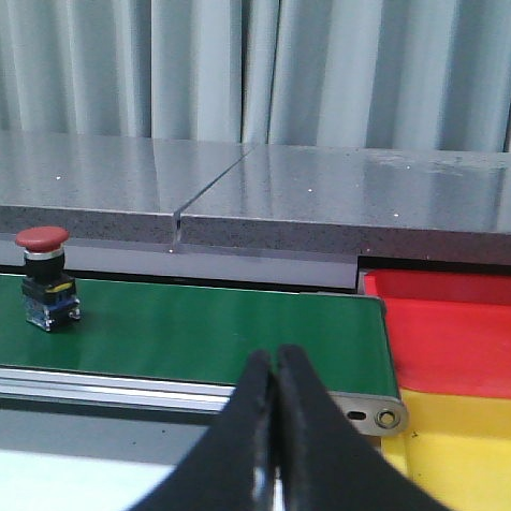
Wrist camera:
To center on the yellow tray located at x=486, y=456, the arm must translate right.
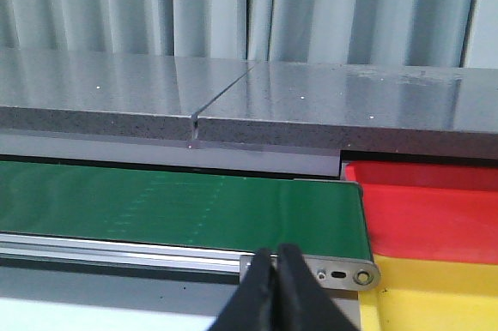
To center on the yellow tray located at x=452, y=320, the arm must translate right.
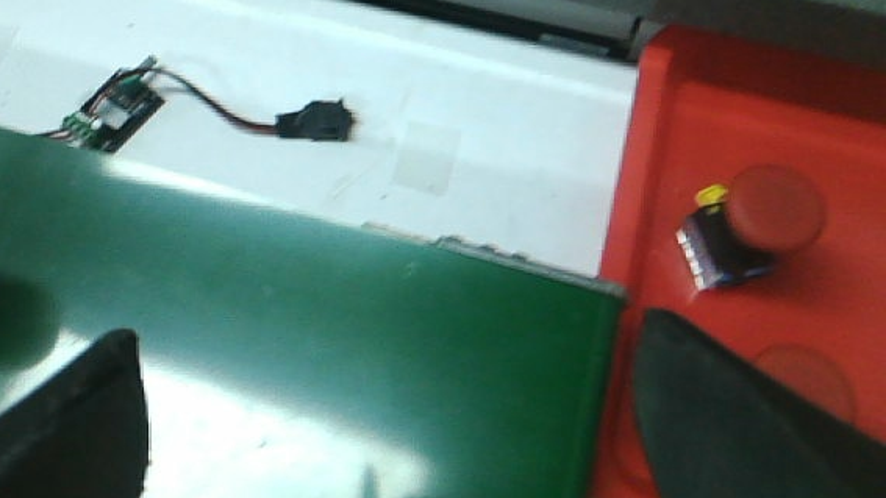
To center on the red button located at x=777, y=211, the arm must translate right.
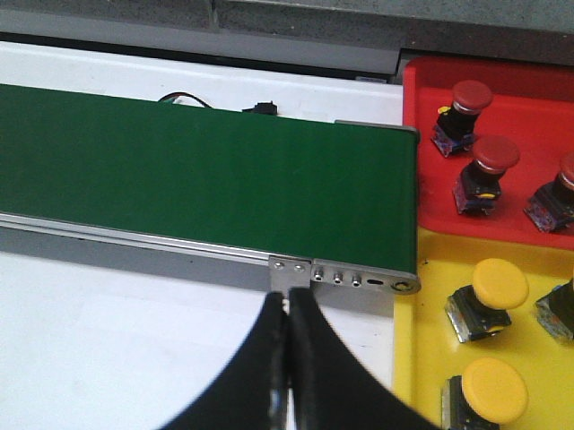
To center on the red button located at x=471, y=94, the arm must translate right.
